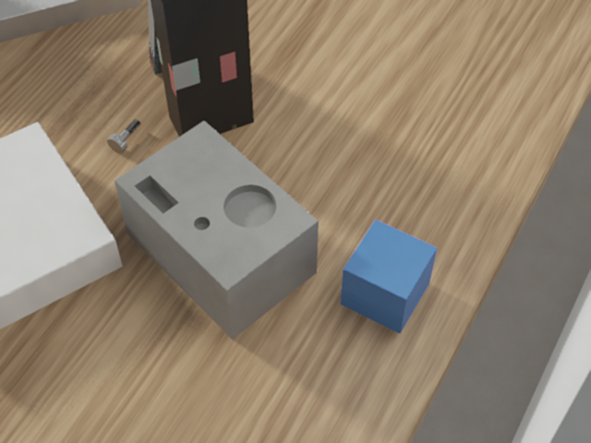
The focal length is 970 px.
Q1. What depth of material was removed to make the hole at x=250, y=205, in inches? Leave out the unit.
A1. 0.3

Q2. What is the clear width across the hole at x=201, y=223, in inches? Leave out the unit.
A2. 0.4

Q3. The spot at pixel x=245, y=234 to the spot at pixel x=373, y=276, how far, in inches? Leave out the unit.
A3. 3.3

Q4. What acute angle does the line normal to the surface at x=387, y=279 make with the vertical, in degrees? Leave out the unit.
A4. 0

